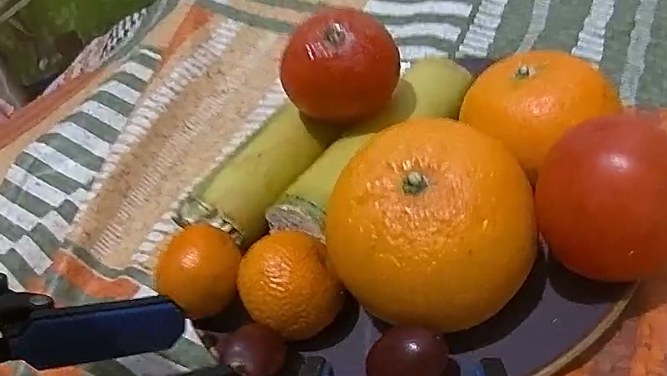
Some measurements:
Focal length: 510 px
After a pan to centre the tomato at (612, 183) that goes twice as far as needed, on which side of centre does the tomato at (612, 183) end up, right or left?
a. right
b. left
b
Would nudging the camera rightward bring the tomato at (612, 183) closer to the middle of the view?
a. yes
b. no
a
